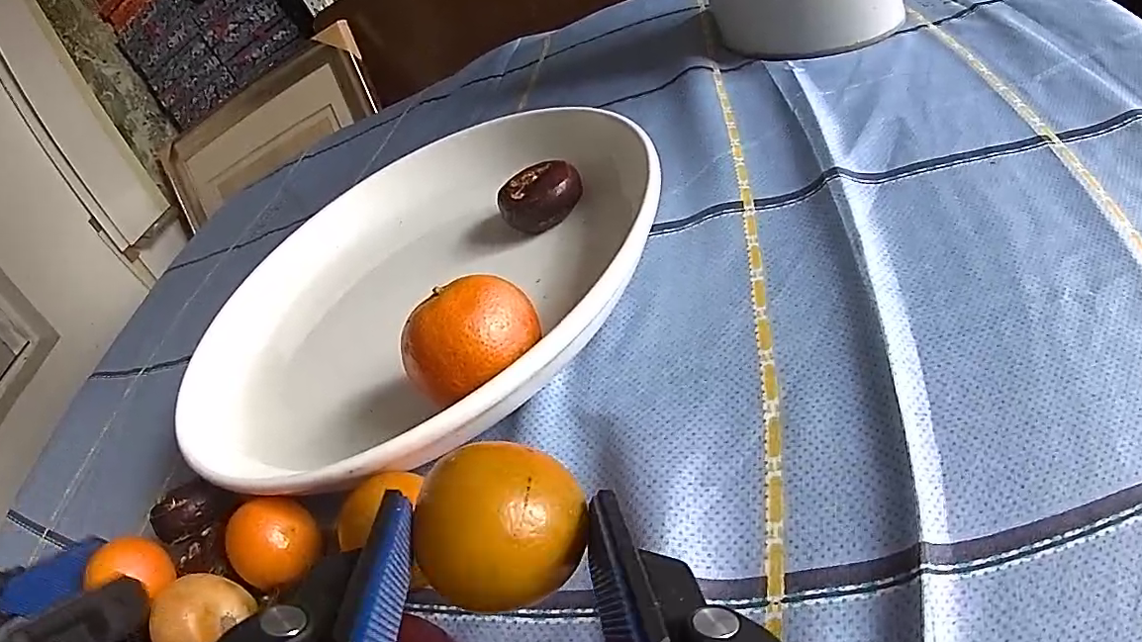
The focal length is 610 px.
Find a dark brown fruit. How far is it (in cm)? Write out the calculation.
Pixel: (540, 195)
Edges: (505, 220), (578, 171)
Size in pixels = sqrt((578 - 505)^2 + (220 - 171)^2) = 88 px
Actual size ≈ 4.2 cm
Distance from the camera = focal length * actual size / size in pixels = 610 * 4.2 / 88 = 29.1 cm
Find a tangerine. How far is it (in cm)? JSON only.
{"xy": [470, 334], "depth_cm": 18.4}
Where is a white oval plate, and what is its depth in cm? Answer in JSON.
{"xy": [261, 412], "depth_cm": 28.6}
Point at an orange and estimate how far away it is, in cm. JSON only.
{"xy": [500, 524], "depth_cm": 10.8}
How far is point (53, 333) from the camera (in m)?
1.150
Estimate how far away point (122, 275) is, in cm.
132.1
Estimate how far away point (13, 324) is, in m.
1.106
